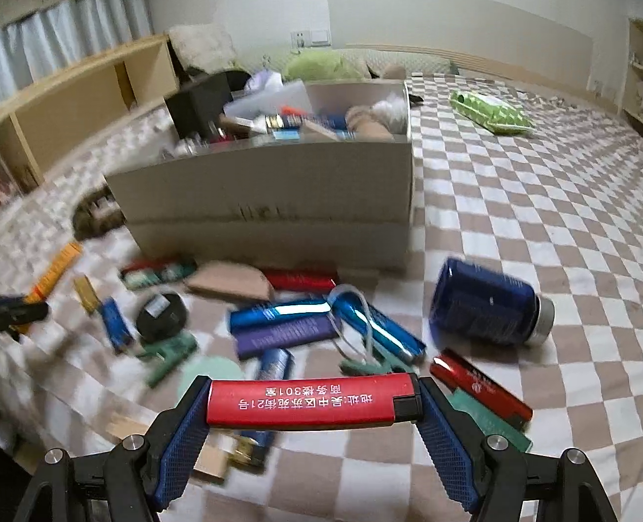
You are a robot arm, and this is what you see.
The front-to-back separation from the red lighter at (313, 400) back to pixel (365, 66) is 0.639m.
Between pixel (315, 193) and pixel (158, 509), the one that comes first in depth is pixel (158, 509).
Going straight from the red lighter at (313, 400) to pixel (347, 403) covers 0.012m.
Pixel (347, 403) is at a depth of 0.095m.
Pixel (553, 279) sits 0.233m from the camera.
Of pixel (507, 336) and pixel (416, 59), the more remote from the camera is pixel (416, 59).
